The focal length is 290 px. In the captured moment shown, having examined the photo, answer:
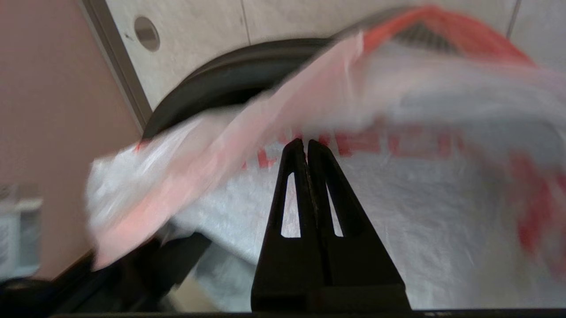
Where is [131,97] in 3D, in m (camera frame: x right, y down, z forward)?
(-0.320, -0.133, 0.600)

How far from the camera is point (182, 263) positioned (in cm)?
22.9

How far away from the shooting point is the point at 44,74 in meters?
0.463

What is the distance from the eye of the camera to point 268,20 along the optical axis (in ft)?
1.234

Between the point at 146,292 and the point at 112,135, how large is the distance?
47.5 centimetres

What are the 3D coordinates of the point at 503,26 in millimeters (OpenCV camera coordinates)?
(206, -126, 262)

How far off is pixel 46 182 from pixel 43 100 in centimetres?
14.0

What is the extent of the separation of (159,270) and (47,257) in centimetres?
45.0

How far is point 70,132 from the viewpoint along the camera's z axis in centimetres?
51.2

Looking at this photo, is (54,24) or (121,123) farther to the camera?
(121,123)

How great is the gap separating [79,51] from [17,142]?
0.185 metres

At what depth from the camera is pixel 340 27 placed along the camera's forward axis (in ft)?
1.106

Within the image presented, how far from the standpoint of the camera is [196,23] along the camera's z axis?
439mm

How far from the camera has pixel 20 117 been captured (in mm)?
444

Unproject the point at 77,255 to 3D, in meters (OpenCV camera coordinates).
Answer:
(-0.404, 0.187, 0.554)

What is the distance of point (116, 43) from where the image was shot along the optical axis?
54.5cm

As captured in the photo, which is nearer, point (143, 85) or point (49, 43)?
point (49, 43)

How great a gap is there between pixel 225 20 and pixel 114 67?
288 mm

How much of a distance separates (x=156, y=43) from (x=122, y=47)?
101 mm

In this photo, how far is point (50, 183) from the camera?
496 mm
